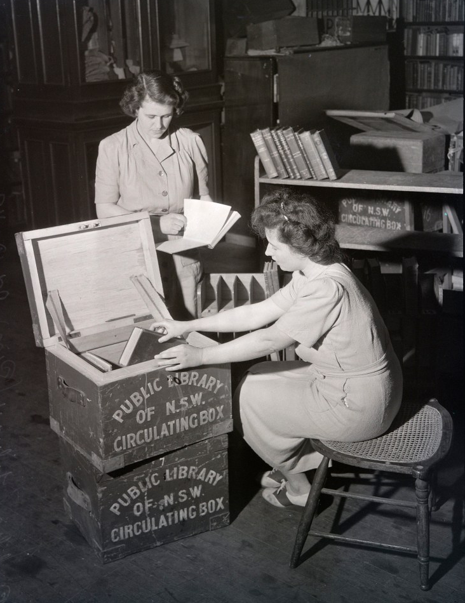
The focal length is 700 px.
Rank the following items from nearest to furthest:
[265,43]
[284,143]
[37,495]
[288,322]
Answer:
[288,322], [37,495], [284,143], [265,43]

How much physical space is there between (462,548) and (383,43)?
5.40 meters

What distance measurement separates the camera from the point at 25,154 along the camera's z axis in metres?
5.79

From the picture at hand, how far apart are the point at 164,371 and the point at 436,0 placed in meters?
6.39

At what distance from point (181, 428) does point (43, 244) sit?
33.9 inches

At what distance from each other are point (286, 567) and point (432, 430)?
0.72 meters

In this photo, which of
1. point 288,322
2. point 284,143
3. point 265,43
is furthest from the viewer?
point 265,43

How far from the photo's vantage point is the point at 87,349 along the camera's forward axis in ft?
8.91

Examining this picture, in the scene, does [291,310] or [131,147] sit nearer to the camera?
[291,310]

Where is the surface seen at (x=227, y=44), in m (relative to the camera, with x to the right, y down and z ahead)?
(-0.05, -2.29, 6.17)

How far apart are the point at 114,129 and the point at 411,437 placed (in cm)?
387

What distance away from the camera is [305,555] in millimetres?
2577

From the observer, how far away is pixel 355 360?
2.40 m

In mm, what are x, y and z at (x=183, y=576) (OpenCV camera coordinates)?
(-175, 975, 2472)

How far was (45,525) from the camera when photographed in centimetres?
278

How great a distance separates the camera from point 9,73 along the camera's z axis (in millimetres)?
6370

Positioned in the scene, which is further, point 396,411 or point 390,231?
point 390,231

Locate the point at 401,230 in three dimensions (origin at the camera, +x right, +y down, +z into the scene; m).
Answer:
(1.03, -0.44, 4.25)

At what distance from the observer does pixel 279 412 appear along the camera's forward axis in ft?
8.51

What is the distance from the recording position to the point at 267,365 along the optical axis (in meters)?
2.82

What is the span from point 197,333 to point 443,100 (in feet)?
18.7

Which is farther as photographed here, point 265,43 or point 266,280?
point 265,43

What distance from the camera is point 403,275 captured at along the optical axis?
3.53m
